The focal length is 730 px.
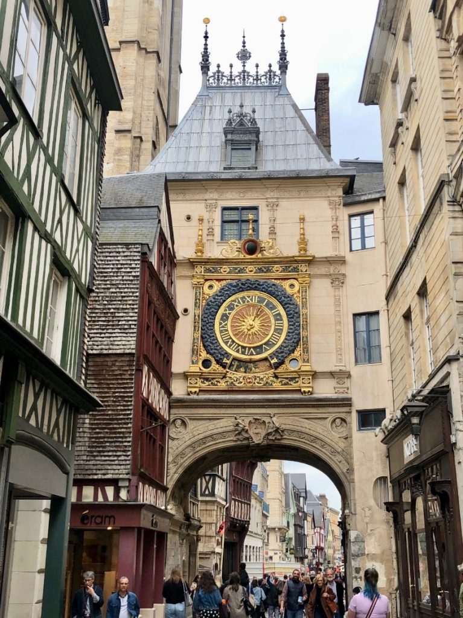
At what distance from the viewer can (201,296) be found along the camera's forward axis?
2191 cm

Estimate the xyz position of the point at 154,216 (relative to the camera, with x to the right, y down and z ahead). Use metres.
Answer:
(-1.94, -2.32, 18.16)

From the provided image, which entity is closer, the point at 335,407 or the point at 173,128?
the point at 335,407

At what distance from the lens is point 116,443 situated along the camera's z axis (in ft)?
49.6

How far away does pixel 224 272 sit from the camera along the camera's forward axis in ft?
72.5

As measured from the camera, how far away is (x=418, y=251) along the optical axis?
46.0ft

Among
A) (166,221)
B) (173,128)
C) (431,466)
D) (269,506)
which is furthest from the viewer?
(269,506)

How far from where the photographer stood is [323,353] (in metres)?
21.1

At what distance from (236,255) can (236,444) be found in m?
5.69

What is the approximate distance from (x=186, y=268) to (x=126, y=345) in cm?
673

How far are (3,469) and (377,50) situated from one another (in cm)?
1416

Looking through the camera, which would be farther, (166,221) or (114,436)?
(166,221)

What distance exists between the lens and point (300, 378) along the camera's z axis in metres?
20.8

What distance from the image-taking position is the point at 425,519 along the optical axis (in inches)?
507

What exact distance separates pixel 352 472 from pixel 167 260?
7.80m

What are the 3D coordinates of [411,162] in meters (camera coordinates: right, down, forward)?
(3.74, -3.05, 15.04)

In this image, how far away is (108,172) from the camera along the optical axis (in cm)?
3616

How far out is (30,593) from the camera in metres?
10.2

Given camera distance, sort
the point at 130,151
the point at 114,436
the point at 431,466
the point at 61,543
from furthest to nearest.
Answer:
the point at 130,151, the point at 114,436, the point at 431,466, the point at 61,543

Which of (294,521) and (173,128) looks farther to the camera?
(294,521)

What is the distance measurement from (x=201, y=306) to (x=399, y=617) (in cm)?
1004

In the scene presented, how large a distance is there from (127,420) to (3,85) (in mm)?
9357

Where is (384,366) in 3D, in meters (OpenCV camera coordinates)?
(4.29, 1.62, 20.38)
